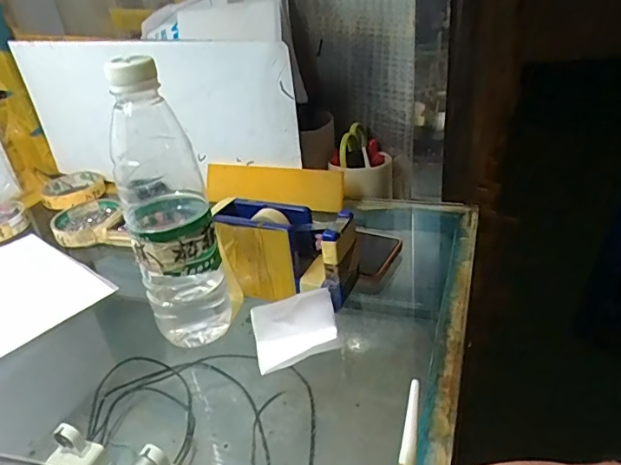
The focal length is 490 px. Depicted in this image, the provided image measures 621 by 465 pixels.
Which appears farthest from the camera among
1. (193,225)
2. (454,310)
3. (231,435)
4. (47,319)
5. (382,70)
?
(382,70)

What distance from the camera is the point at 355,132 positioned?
2.142 ft

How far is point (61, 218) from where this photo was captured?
0.64 meters

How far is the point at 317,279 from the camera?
1.419 ft

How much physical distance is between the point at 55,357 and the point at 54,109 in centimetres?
36.4

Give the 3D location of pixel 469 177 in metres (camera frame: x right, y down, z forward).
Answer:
(0.402, -0.139, 1.245)

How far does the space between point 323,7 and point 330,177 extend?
0.24 meters

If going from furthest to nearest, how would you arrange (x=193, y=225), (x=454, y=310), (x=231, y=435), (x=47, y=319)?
(x=231, y=435), (x=47, y=319), (x=454, y=310), (x=193, y=225)

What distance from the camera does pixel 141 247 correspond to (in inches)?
14.38

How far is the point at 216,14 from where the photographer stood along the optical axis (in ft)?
2.14

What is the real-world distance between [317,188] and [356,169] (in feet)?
0.20

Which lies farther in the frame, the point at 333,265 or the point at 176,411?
the point at 176,411

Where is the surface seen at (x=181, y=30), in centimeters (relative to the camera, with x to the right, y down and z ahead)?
(-17.9, -28.1, 68.6)

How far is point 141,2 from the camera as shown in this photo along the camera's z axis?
78.8cm

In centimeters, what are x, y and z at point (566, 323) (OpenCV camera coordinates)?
(73.5, 26.0, 141.3)

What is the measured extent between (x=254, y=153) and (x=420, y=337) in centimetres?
32.0

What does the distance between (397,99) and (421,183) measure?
0.412 ft

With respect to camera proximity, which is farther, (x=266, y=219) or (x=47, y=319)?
(x=47, y=319)

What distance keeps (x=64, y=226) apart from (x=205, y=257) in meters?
0.35

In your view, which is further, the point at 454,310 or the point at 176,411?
the point at 176,411

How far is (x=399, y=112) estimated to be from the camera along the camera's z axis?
2.122 ft

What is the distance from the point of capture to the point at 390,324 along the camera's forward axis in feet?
2.19

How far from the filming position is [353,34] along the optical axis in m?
0.65
